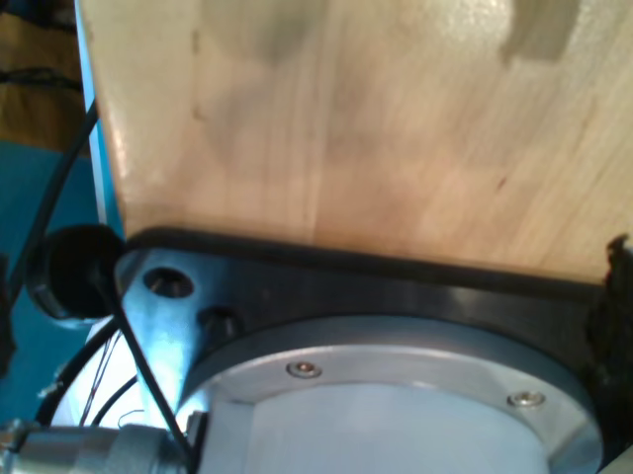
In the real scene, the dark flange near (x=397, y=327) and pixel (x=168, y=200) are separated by 5.7 centimetres, point to point.
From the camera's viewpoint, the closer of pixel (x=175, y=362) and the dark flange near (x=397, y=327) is the dark flange near (x=397, y=327).
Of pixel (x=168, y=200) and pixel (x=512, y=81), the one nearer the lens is pixel (x=512, y=81).
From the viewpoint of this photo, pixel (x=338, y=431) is 13.5 centimetres away.
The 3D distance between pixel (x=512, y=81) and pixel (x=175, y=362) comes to 11.5 centimetres.
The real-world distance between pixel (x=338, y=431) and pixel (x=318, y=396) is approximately 1.0 centimetres.
